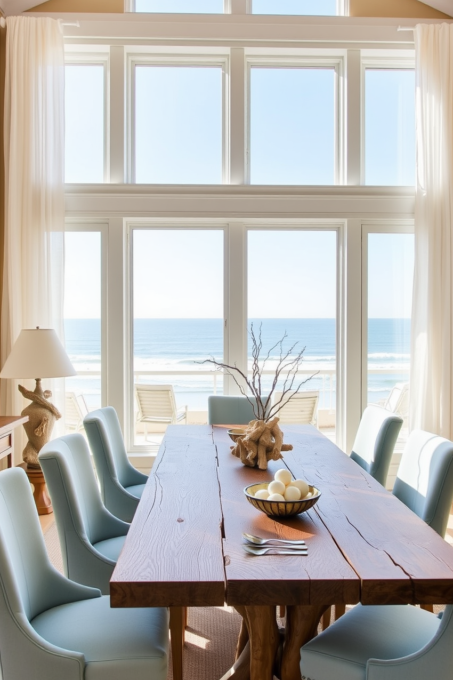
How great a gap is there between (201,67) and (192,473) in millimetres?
3737

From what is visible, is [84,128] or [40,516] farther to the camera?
[84,128]

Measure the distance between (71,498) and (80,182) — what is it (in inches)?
134

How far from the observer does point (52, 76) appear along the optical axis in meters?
4.72

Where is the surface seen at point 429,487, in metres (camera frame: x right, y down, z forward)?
(0.77, 0.56, 2.31)

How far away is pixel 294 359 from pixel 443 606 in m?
2.44

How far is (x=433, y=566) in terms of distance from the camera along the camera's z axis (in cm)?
155

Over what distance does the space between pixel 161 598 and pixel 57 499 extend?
83cm

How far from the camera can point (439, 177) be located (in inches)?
188

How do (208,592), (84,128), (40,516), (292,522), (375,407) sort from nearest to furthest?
1. (208,592)
2. (292,522)
3. (375,407)
4. (40,516)
5. (84,128)

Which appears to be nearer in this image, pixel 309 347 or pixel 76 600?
pixel 76 600

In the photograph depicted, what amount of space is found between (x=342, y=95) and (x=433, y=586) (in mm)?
4459

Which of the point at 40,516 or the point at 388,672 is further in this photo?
the point at 40,516

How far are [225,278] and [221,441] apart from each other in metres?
2.04

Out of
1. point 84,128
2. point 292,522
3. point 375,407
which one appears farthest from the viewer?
point 84,128

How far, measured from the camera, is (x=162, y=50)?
4.95 metres

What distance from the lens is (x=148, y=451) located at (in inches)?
196

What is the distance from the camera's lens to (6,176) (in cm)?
468

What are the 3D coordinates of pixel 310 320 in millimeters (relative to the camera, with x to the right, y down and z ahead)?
(701, -163, 5079)

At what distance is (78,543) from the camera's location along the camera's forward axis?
2.19 m

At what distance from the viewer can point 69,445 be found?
95.8 inches

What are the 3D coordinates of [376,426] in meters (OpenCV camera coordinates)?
(0.74, 0.43, 3.01)

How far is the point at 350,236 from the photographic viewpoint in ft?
16.3
